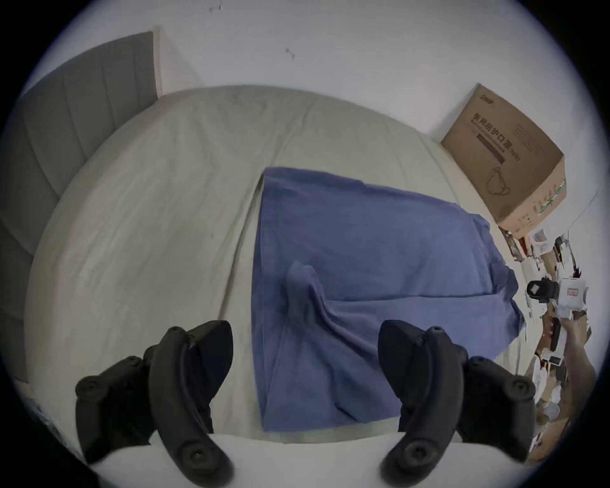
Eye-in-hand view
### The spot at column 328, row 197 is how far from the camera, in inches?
10.3 in

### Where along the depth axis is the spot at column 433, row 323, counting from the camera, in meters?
0.194 m

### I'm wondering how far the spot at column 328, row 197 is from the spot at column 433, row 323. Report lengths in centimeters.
23.9 cm

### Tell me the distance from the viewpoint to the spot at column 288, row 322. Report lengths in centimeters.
16.4 cm

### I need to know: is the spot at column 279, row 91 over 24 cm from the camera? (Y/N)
Y

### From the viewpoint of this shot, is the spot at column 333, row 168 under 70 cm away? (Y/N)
Y

